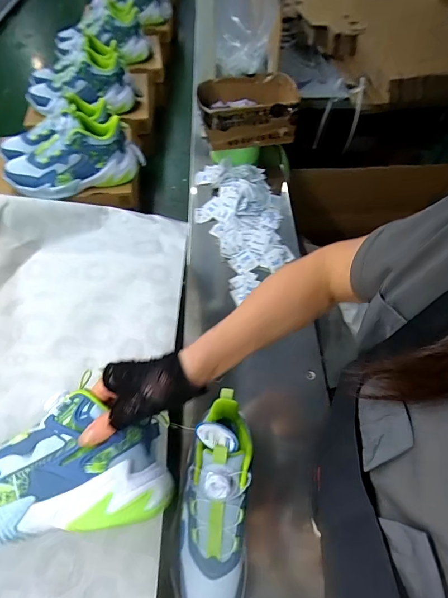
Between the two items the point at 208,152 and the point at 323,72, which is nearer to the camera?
the point at 208,152

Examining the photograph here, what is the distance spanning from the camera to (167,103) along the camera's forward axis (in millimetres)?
1154

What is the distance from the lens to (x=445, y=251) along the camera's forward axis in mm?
243

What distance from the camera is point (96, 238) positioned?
565 mm

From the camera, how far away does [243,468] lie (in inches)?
16.27

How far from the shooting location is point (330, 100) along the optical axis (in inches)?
47.38

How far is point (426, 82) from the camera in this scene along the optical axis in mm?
1027

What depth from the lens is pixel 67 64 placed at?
2.881ft

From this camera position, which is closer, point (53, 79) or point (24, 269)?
point (24, 269)

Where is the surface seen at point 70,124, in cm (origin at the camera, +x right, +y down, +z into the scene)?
(-28.1, -31.8, 65.3)

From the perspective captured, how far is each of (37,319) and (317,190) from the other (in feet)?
3.188

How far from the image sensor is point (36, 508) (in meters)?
0.302

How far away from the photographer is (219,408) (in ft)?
1.489

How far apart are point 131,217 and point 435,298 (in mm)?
493

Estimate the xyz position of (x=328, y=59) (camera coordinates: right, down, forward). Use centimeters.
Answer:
(39.6, -91.0, 136.0)

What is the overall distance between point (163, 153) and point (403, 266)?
2.946 feet

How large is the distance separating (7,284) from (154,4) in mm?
1286

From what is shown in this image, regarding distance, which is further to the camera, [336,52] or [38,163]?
[336,52]

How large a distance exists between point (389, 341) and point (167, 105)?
3.737 ft

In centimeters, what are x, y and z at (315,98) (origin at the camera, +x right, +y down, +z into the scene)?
(31.0, -67.5, 120.6)

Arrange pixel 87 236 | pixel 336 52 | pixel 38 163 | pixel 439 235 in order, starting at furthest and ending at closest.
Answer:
1. pixel 336 52
2. pixel 38 163
3. pixel 87 236
4. pixel 439 235

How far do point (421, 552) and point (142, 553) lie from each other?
0.315 meters

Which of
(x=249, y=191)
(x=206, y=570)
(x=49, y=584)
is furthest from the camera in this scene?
(x=249, y=191)
